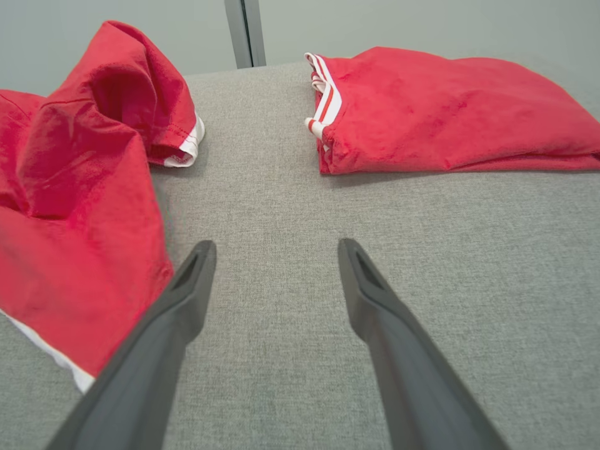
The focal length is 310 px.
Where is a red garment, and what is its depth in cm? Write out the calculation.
Position in the image: (419, 111)
Edge pixels: (315, 111), (581, 107)
Span in the image = sqrt((581 - 315)^2 + (111 - 107)^2) = 266 px
Real span: about 20.4 cm
Distance from the camera = focal length * real span / span in the image = 310 * 20.4 / 266 = 23.8 cm
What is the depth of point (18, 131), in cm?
24.7
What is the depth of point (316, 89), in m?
0.31
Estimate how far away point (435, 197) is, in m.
0.21
